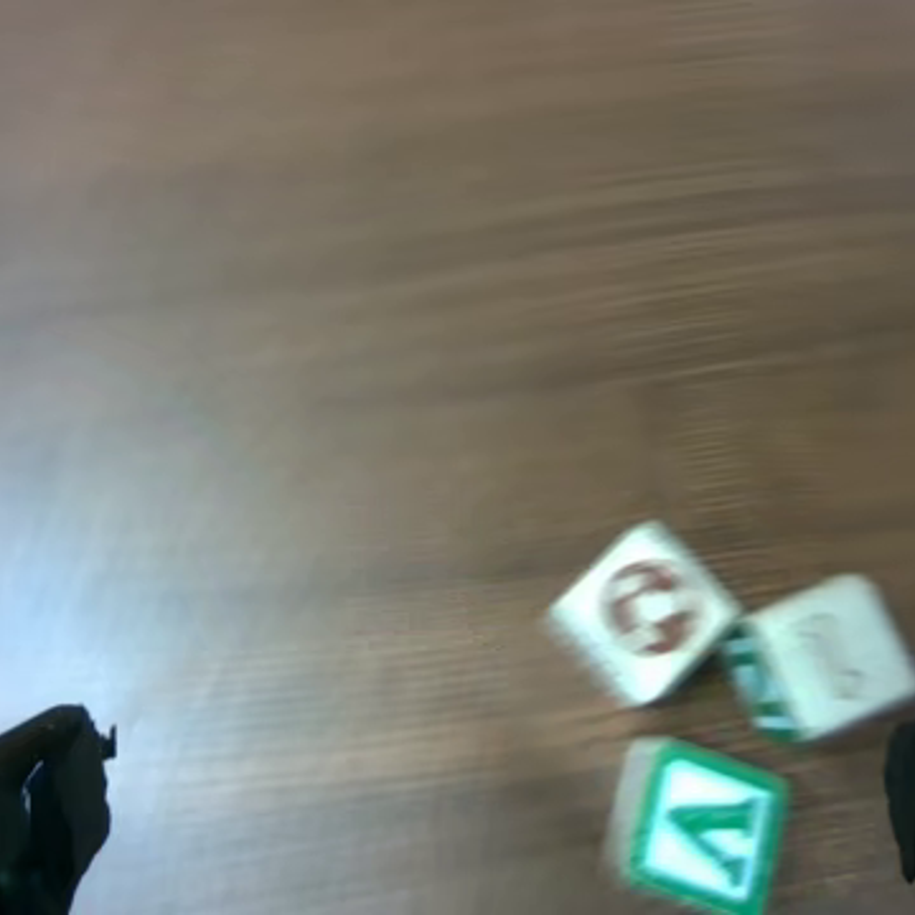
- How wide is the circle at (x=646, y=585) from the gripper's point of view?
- about 2.1cm
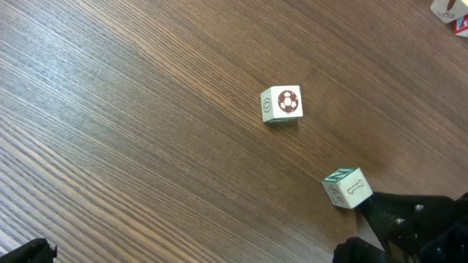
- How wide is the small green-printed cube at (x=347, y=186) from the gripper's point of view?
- about 3.9cm
